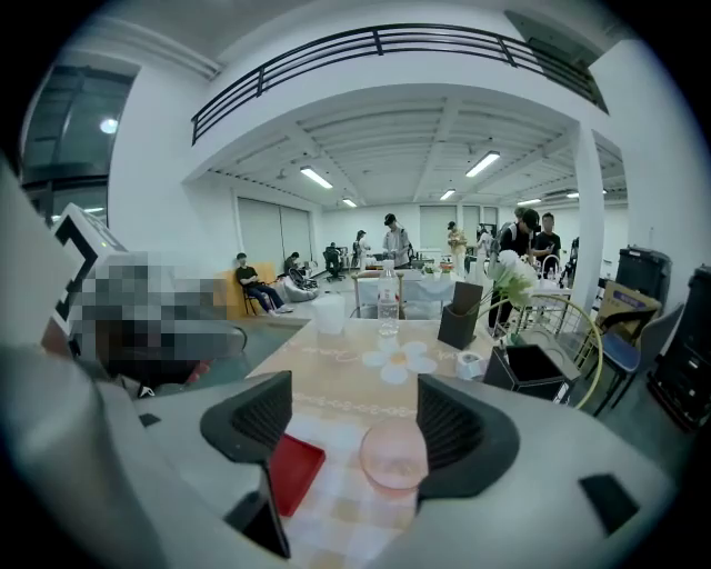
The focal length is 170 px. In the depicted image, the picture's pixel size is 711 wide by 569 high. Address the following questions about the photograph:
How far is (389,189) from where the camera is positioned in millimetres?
4489

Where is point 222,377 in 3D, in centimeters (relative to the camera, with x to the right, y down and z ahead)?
(-118.3, 78.4, 114.5)

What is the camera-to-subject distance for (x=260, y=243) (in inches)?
137.42

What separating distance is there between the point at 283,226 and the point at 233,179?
5.913 ft

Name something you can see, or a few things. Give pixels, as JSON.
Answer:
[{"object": "red tray", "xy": [296, 471]}, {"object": "cup", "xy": [393, 452]}]

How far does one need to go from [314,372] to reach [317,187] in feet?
14.898

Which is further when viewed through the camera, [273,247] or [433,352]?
[273,247]

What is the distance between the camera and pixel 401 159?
277.4 centimetres

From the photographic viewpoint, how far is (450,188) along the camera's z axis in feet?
13.759

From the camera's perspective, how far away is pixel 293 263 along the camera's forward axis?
13.860ft

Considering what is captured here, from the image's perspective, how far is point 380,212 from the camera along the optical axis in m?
4.895

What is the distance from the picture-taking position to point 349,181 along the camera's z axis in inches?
145.70

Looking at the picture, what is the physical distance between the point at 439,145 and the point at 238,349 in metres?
3.290

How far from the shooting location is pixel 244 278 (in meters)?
2.766

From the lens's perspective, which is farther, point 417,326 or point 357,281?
point 357,281

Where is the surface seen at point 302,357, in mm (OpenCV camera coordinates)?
(-143, 183, 418)

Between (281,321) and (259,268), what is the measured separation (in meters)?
1.649

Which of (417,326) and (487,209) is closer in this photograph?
(417,326)
